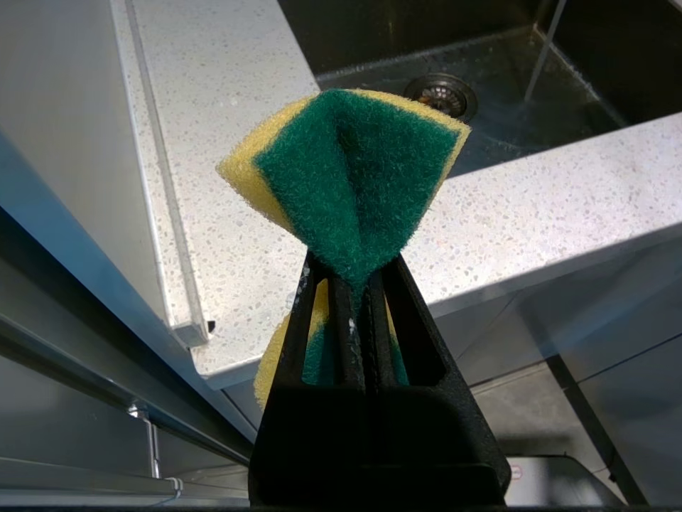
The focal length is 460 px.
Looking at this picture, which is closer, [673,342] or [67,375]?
[67,375]

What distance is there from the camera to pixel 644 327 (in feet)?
2.743

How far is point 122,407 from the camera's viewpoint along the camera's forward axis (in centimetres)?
30.7

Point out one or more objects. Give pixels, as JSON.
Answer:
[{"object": "green-and-yellow sponge", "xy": [354, 164]}]

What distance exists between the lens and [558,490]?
842mm

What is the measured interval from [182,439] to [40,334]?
0.833 ft

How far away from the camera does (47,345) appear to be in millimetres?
207

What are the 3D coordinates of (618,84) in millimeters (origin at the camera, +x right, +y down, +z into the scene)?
(418, -259, 725)

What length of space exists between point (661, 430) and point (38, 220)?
106.2 centimetres

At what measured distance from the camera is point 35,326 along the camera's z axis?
0.199 metres

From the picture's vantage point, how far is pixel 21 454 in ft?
0.614

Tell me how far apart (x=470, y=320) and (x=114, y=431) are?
0.303m

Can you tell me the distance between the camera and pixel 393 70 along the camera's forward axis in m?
0.778

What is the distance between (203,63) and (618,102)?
628 millimetres

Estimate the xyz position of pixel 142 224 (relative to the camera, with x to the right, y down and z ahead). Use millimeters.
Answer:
(-128, -20, 290)

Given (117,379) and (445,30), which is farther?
(445,30)

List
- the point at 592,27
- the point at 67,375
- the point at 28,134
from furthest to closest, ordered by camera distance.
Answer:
the point at 592,27 > the point at 67,375 > the point at 28,134

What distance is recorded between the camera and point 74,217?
170 mm
